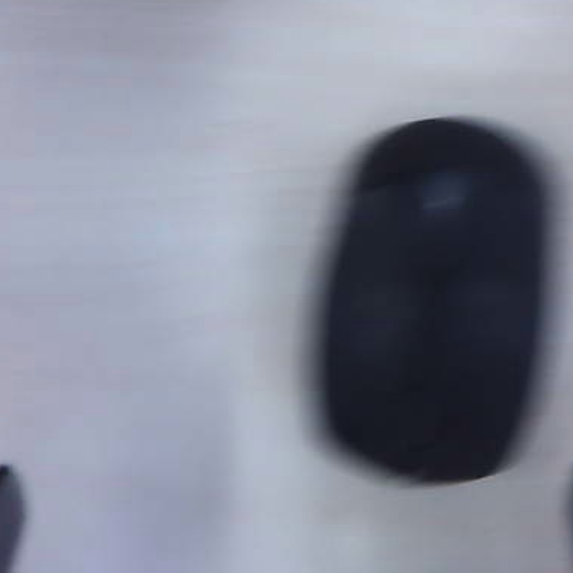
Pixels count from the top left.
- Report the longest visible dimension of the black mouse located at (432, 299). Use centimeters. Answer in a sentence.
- In the real world, the longest dimension of the black mouse located at (432, 299) is about 10.0 centimeters.
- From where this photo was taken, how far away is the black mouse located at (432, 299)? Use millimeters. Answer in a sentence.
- The black mouse located at (432, 299) lies at roughly 175 millimeters from the camera.
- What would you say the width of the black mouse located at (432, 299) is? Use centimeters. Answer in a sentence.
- The breadth of the black mouse located at (432, 299) is about 5.5 centimeters.
